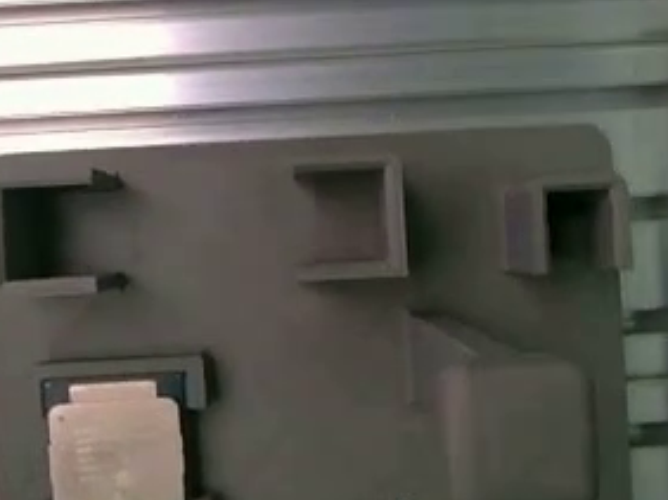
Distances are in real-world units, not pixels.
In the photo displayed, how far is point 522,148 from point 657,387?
0.097 m

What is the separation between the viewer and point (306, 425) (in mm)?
324

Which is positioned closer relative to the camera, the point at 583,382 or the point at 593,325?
the point at 583,382

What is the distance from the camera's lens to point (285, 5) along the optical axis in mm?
328

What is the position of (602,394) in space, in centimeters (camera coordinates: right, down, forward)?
(9.3, 5.0, 32.9)

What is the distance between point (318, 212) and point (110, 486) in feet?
0.372

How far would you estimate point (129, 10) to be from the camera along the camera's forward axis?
0.326 m

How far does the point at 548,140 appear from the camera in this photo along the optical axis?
0.327m

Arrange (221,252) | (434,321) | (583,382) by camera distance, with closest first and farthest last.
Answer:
(583,382), (434,321), (221,252)

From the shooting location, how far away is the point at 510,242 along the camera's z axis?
1.038ft

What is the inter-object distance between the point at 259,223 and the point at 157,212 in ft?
0.115

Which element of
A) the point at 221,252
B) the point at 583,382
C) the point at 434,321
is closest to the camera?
the point at 583,382

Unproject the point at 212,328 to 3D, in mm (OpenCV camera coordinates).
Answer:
(-42, 26, 322)

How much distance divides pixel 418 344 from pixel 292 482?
0.068 meters

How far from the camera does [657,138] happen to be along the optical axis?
1.096 ft

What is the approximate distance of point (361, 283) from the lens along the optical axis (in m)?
0.323

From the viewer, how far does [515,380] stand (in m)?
0.187

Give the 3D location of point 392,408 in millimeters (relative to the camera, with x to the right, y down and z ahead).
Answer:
(20, 54, 325)

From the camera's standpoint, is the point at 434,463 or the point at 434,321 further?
the point at 434,463

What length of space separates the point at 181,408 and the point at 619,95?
0.187 meters

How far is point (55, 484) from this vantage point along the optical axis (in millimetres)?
306

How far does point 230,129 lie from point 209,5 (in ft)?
0.145
